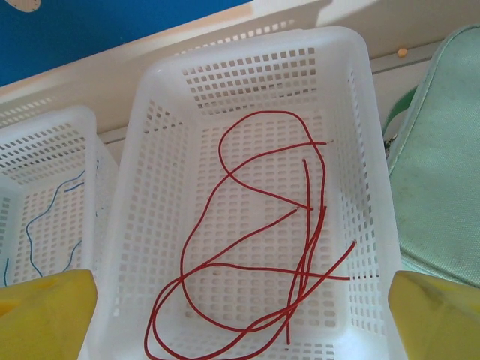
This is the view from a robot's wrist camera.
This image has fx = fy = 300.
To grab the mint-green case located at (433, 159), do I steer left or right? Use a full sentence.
Relative to my fingers, the mint-green case located at (433, 159) is on my right.
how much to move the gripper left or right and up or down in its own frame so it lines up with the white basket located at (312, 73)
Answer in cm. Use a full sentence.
The sideways and vertical offset from the gripper's axis to the white basket located at (312, 73) is 8.5 centimeters right and 2.8 centimeters up.
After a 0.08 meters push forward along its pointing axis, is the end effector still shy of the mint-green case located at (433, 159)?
Yes
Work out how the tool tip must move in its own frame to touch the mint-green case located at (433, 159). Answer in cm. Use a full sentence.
The TCP reaches the mint-green case located at (433, 159) after a tool-frame translation of 16.7 centimeters right, 2.6 centimeters down and 16.9 centimeters forward.
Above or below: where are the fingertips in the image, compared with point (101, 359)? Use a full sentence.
The fingertips appear above point (101, 359) in the image.
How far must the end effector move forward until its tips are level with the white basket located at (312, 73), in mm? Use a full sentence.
Only counting the approach direction, the white basket located at (312, 73) is forward of the fingertip plane by 307 millimeters.
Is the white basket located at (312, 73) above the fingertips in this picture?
Yes.
